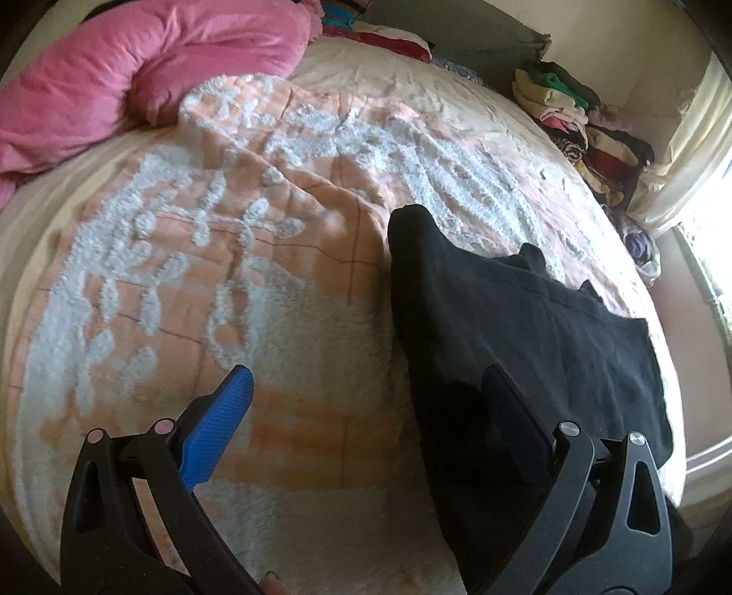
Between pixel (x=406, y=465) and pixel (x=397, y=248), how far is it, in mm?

~121 mm

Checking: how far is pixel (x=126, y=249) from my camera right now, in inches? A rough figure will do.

Roughly 5 in.

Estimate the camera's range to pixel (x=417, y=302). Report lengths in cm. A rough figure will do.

Looks like 15 cm.

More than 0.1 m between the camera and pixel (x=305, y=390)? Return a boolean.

True

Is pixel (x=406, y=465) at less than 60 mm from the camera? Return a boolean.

False

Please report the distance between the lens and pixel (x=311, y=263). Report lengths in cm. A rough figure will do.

Roughly 17 cm from the viewpoint.

